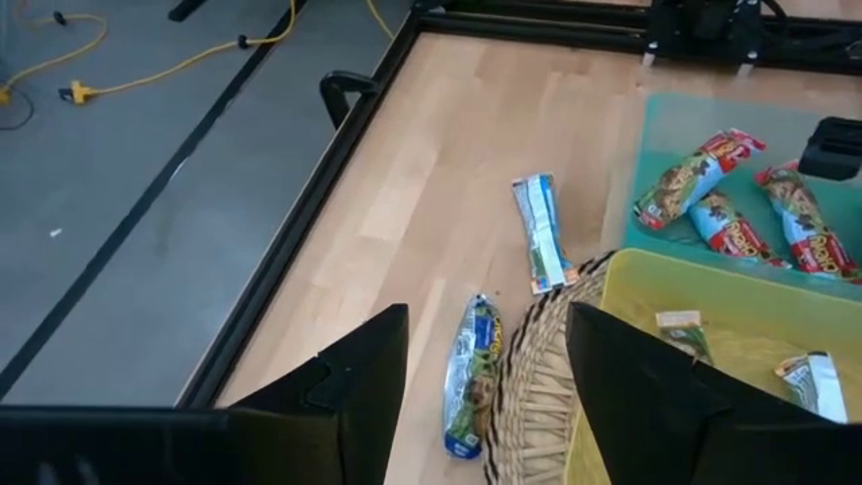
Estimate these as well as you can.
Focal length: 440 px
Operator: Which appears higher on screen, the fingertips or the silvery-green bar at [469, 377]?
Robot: The fingertips
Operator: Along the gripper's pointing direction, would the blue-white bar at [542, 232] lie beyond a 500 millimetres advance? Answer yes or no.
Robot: No
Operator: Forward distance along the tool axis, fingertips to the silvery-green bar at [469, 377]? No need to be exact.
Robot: 8 inches
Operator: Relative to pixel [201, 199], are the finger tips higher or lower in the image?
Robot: Lower
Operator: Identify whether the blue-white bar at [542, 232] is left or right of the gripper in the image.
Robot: Right
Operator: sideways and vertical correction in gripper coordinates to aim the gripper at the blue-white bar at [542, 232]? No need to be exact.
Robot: Right: 3 inches, down: 3 inches
